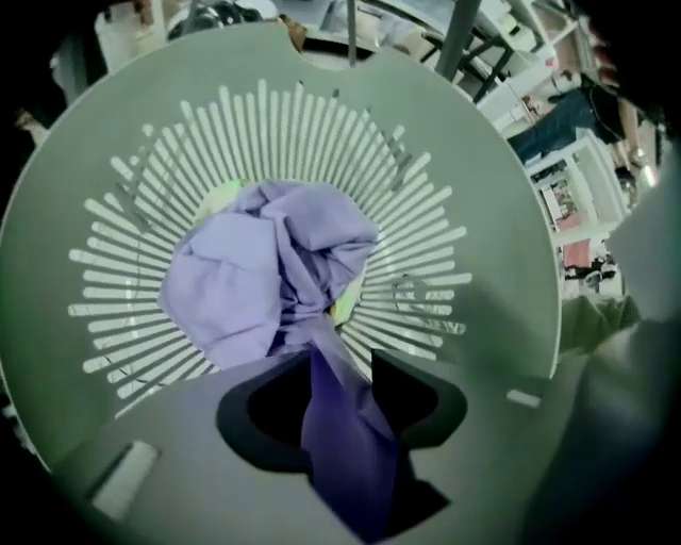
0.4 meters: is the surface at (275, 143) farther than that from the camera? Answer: Nope
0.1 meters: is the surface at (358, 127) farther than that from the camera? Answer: Yep
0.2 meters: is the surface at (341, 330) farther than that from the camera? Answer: Yep
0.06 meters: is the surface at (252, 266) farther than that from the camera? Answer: Yep
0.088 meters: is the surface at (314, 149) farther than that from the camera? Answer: Yep
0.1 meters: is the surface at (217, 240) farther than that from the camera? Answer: Yep
